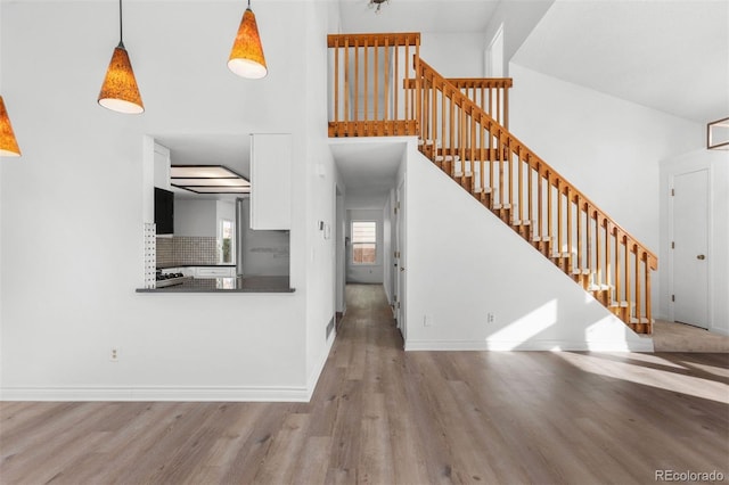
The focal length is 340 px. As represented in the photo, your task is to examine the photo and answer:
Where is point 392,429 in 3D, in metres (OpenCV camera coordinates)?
(0.19, 1.25, 2.29)

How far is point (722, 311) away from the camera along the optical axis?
4242 millimetres

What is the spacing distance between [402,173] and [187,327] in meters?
3.14

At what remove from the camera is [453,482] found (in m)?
1.79

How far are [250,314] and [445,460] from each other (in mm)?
1722

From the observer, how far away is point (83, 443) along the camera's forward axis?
216 centimetres

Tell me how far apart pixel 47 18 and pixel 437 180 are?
3.77m

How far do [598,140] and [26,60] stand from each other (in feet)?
21.7

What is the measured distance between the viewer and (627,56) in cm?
429

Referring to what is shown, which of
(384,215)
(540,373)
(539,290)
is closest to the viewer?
(540,373)

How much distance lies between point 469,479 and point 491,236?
2.75 m

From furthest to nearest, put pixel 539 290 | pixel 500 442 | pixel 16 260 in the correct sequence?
pixel 539 290 > pixel 16 260 > pixel 500 442

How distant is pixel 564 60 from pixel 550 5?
997mm

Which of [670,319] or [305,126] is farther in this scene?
[670,319]

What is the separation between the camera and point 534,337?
3994 mm

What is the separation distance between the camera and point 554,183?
3.99 metres

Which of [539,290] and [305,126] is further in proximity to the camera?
[539,290]

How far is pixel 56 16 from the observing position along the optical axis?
2680 millimetres

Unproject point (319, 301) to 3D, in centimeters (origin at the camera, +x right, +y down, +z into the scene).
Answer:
(-45, 59, 343)

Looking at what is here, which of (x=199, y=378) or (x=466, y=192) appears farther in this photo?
(x=466, y=192)

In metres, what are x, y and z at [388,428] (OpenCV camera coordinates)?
(0.16, 1.25, 2.30)

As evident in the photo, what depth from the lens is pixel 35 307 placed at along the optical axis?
8.92 feet

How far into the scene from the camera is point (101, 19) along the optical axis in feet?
8.81
